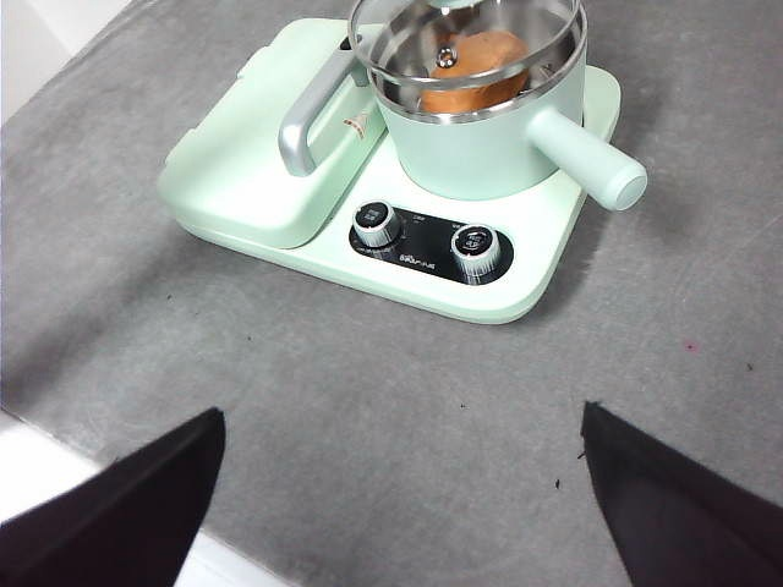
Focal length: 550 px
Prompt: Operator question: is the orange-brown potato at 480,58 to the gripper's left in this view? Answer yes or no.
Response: no

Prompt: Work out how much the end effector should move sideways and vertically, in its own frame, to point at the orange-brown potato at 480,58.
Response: 5.4 cm to the right / 8.5 cm up

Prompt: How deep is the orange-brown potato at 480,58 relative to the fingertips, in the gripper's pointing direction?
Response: 31.2 cm

